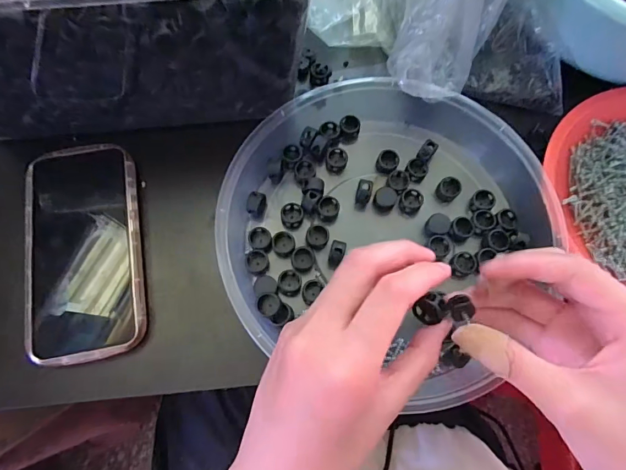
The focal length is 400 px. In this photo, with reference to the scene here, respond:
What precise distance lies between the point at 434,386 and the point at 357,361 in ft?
0.445

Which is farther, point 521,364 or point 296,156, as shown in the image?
point 296,156

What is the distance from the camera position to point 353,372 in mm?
170

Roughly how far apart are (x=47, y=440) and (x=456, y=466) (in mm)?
586

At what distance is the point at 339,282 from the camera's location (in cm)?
18.7

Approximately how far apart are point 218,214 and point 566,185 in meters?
0.268

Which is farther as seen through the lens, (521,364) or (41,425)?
(41,425)

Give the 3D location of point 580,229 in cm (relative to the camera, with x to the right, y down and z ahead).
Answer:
(20.4, -0.4, 30.9)

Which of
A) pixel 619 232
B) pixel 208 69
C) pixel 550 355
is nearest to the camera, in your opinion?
pixel 550 355

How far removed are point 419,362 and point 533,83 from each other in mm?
261

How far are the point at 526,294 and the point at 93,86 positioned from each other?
0.305 m

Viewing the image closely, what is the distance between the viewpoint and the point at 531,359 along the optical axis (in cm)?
19.2

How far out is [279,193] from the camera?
329 mm

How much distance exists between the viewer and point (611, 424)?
0.175 meters

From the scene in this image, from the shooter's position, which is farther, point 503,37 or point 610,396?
point 503,37

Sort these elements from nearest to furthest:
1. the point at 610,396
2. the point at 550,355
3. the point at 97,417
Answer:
the point at 610,396 < the point at 550,355 < the point at 97,417

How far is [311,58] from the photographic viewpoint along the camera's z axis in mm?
357

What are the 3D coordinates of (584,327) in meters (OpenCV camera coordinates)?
(0.142, 0.048, 0.212)

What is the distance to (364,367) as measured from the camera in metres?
0.173

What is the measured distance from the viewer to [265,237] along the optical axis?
0.307 m

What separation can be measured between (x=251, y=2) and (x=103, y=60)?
0.335 feet

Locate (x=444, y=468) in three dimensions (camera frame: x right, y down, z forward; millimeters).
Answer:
(132, 235, 406)

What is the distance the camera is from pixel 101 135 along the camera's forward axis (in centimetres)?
34.4
